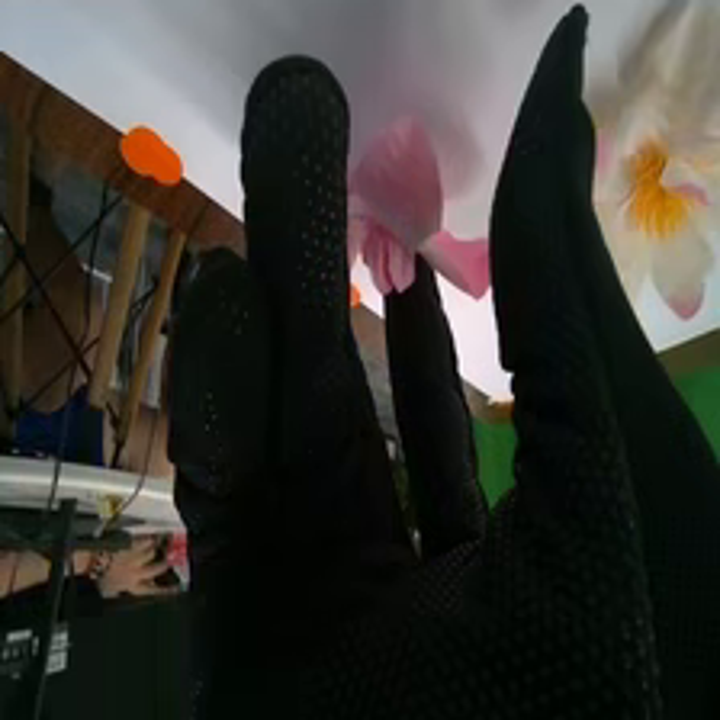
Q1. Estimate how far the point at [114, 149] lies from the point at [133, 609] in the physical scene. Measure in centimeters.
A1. It's about 67.2 centimeters.

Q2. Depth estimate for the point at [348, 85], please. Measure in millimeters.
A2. The point at [348, 85] sits about 118 millimeters away.

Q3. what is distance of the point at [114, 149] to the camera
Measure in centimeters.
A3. That's 13.0 centimeters.

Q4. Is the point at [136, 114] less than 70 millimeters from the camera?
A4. No.

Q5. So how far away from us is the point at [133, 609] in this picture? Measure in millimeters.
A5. About 642 millimeters from the camera.

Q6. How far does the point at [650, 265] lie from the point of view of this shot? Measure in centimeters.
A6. The point at [650, 265] sits about 13.4 centimeters away.

